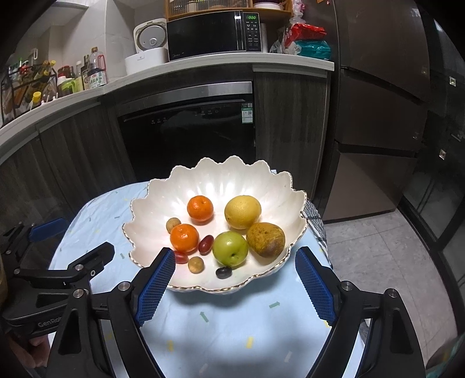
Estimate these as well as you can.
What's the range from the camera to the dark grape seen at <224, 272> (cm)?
21.9 cm
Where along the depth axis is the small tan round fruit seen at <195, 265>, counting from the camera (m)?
0.228 m
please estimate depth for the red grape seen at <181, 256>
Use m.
0.247 m
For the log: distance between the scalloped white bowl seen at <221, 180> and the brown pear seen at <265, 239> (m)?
0.192 m
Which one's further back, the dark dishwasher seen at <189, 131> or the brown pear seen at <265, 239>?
the dark dishwasher
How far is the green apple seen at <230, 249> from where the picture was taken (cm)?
22.1 cm
